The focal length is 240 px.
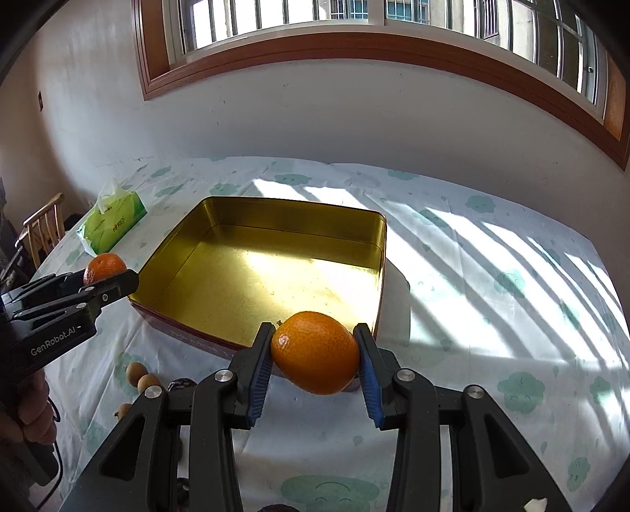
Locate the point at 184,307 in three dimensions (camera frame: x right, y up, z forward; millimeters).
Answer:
(-143, -43, 237)

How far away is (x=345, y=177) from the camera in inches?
15.91

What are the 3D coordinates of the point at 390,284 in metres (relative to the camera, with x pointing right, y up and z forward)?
(0.081, -0.018, 0.249)

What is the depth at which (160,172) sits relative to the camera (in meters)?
0.52

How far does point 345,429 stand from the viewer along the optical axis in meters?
0.15

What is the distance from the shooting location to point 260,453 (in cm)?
14.3

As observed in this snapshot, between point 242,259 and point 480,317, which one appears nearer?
point 480,317

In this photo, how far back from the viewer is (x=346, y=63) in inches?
15.13

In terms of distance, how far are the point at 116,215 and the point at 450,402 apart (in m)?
0.48

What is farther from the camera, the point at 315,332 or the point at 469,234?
the point at 469,234

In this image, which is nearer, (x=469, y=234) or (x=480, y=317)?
(x=480, y=317)

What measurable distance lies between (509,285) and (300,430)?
288mm

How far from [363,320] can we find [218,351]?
0.13 metres

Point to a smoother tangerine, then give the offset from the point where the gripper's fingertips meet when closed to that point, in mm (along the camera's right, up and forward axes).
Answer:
(315, 351), offset (-1, 3, -37)

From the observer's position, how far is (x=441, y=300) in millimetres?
230

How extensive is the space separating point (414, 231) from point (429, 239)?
0.077 feet

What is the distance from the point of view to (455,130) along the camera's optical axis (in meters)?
0.41

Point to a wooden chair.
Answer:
(41,232)

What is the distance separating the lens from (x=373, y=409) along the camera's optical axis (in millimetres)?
71
